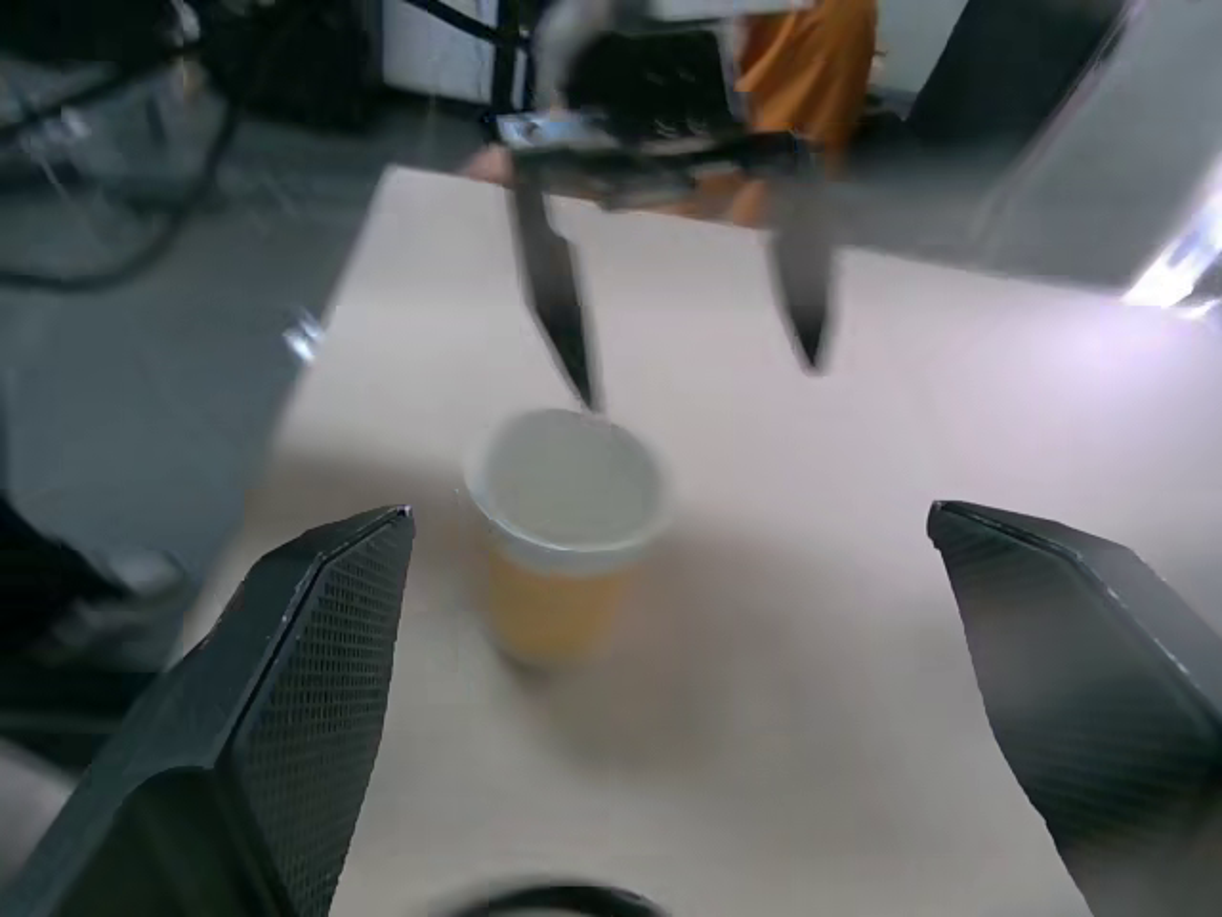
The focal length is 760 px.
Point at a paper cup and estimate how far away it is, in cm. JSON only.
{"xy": [566, 488], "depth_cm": 29.5}
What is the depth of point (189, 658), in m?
0.065
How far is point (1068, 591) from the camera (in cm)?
7.4
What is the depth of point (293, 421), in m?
0.390
